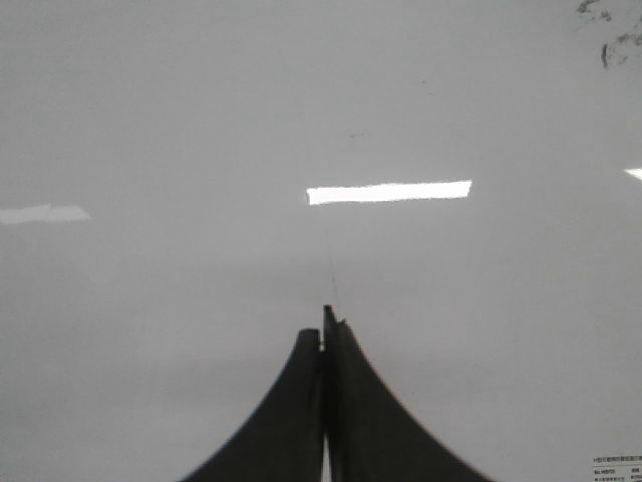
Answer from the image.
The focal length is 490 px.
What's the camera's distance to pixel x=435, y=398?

approximately 29.4 cm

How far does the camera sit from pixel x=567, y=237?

approximately 29.6 cm

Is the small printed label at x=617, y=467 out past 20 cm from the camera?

yep

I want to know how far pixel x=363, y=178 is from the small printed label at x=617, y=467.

approximately 22.1 cm

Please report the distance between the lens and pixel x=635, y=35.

approximately 30.6 cm

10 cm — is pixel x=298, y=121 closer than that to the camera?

nope

